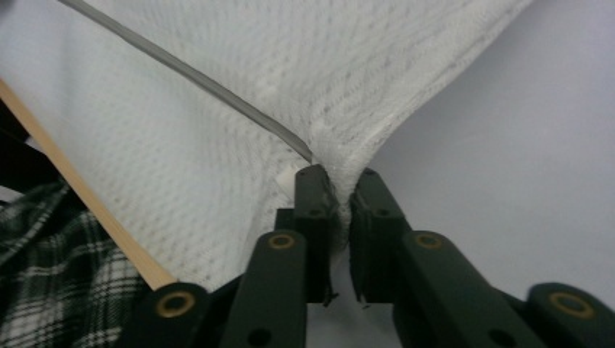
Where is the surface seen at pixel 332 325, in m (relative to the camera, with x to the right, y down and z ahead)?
(0.011, 0.063, 0.131)

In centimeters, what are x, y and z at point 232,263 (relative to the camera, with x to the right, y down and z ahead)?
(-3.3, 4.0, 14.3)

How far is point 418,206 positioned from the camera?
132mm

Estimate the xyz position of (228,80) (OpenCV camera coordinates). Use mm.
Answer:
(-42, -51, 171)

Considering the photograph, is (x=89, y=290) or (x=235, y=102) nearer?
(x=235, y=102)

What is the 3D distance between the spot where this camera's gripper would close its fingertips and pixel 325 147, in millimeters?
18

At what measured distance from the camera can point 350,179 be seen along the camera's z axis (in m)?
0.097

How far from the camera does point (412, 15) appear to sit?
0.124 m

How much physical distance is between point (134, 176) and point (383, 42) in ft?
0.515

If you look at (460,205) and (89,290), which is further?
(89,290)

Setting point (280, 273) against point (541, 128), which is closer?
point (280, 273)

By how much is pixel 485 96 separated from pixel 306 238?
4.19 inches

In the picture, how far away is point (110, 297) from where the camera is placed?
0.701 ft

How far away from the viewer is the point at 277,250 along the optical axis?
0.070m

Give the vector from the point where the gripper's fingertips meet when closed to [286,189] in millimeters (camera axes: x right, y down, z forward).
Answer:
(-17, -2, 23)

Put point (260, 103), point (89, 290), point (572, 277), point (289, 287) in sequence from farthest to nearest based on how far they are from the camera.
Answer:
1. point (89, 290)
2. point (260, 103)
3. point (572, 277)
4. point (289, 287)

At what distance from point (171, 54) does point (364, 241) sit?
0.179m

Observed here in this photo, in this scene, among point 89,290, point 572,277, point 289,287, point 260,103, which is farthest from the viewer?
point 89,290

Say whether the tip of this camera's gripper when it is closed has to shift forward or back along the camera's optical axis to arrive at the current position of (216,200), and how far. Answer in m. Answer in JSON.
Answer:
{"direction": "forward", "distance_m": 0.050}

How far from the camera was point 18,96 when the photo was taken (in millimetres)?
255

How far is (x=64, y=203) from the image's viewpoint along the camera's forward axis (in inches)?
11.21

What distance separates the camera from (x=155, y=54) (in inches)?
7.95

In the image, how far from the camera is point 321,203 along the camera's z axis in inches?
3.30

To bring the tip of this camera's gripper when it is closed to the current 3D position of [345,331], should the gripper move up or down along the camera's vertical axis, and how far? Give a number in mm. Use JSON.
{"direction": "down", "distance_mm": 56}

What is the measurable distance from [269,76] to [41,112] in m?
0.206

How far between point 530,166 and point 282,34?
124 millimetres
